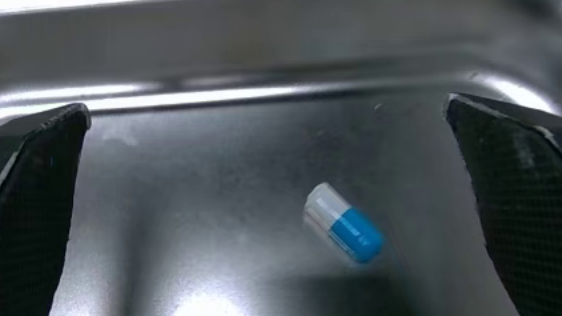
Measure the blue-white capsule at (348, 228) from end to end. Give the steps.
Actual size ≈ 2.0 cm
Edge pixels: (311, 191), (375, 255)
Apparent size = √((375 - 311)² + (255 - 191)²) = 91 px
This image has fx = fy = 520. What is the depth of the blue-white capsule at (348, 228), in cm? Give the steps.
Distance from the camera = focal length × actual size / apparent size = 520 × 2.0 / 91 = 11.4 cm
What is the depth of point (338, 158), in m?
0.130
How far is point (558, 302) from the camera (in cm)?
6.8
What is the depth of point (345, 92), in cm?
13.9
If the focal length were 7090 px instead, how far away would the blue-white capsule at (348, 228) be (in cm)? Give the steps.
Distance from the camera = focal length × actual size / apparent size = 7090 × 2.0 / 91 = 155.8 cm
